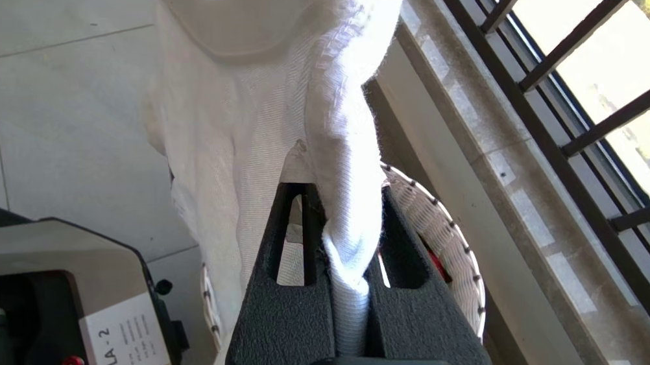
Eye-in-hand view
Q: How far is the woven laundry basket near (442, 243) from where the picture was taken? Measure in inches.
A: 24.9 in
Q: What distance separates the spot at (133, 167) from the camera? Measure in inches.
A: 35.7 in
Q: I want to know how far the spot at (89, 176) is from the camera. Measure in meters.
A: 0.880 m
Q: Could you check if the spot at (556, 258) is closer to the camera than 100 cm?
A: Yes
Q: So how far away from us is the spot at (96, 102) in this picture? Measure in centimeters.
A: 95.0 cm
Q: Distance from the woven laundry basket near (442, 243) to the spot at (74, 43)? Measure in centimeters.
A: 98.4 cm
